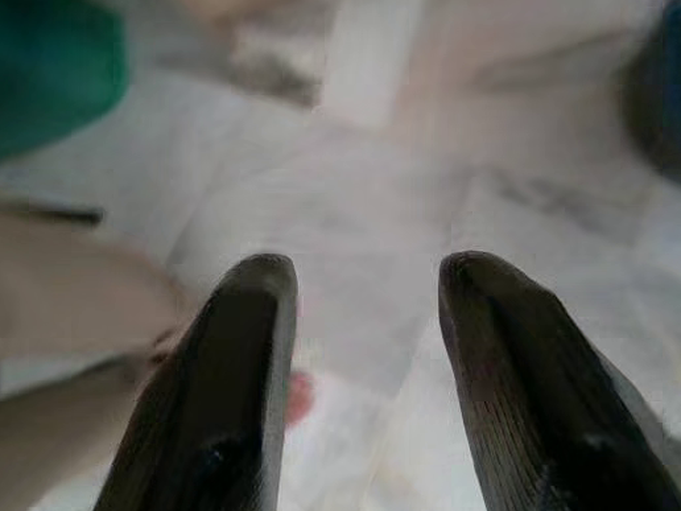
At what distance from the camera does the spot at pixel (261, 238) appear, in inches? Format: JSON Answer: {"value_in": 29.6}
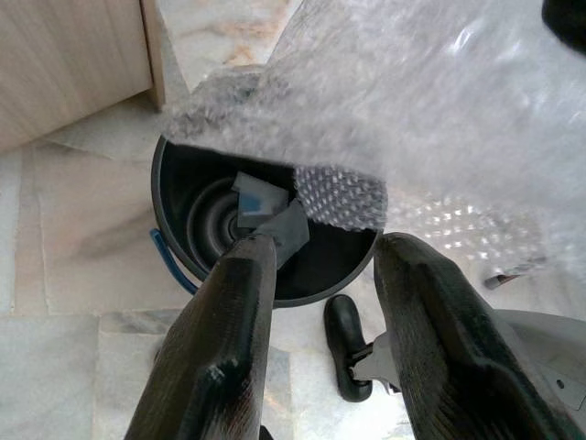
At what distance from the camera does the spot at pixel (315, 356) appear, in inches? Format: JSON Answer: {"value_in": 27.1}
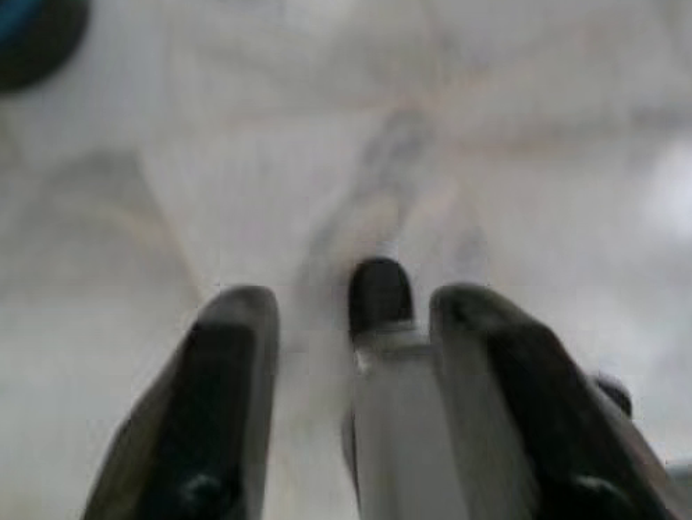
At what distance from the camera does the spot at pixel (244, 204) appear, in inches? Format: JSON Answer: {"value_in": 25.7}
